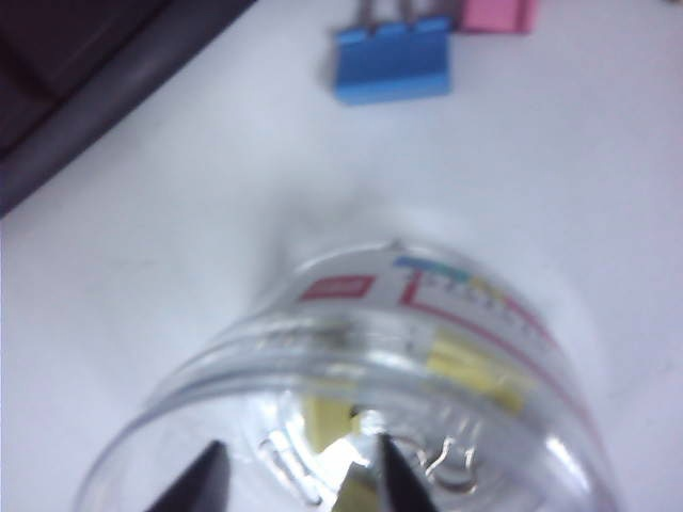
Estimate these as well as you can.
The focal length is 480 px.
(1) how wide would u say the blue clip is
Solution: To fit around the blue clip, the fingers should spread 1.6 cm.
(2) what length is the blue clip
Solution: From one end to the other, the blue clip is roughly 2.5 cm.
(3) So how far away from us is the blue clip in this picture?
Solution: As far as I can tell, the blue clip is 10.4 cm from the camera.
